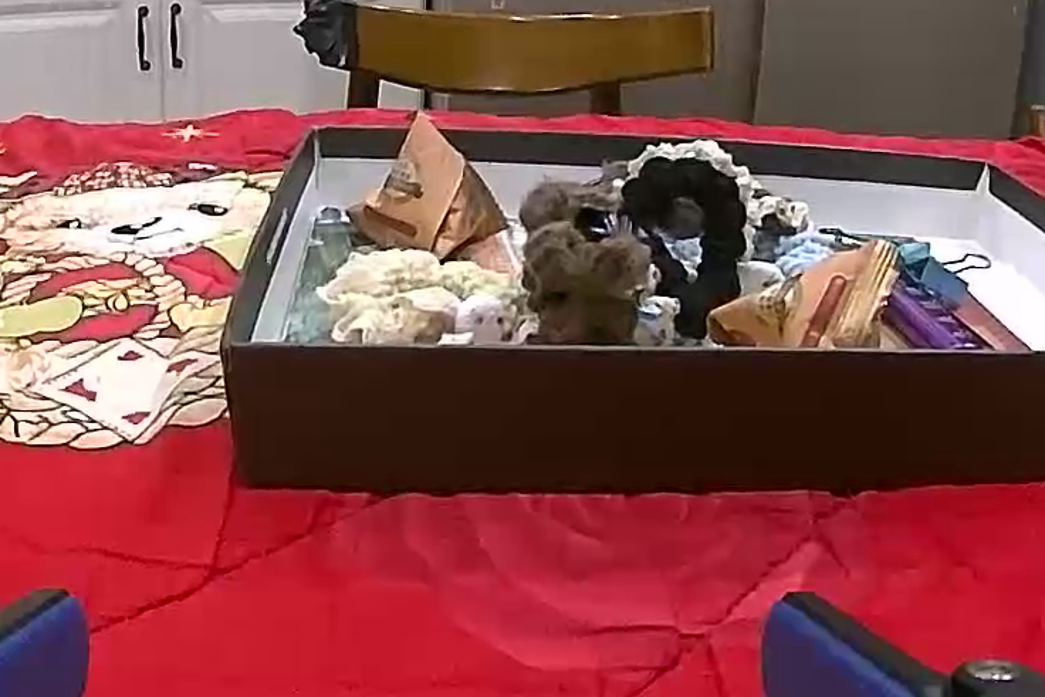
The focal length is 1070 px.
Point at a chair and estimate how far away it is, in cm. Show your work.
Position in the image: (528, 51)
Edges: (308, 50), (712, 63)
Size in pixels = √((712 - 308)² + (63 - 50)²) = 404 px
Actual size ≈ 45.9 cm
Depth = focal length · actual size / size in pixels = 1070 · 45.9 / 404 = 121.6 cm
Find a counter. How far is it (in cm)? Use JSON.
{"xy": [74, 17], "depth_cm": 174.5}
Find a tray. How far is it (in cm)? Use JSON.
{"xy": [740, 420], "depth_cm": 26.8}
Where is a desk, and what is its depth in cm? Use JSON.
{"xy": [459, 670], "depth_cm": 21.6}
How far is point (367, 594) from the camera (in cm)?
23.9
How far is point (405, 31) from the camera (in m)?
1.179
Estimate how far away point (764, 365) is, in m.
0.261
